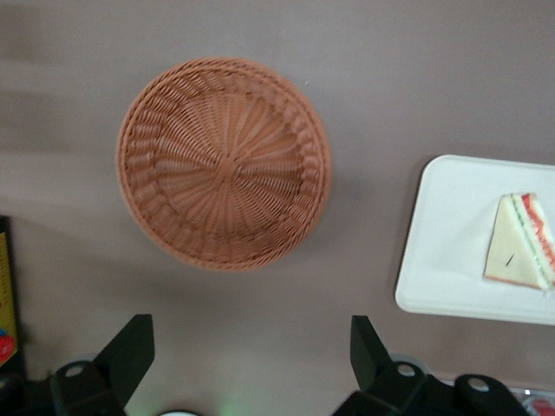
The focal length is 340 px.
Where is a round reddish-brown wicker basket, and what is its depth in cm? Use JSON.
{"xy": [224, 162], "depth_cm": 49.1}
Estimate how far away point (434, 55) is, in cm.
46.0
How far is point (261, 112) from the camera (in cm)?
47.2
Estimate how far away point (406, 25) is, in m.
0.450
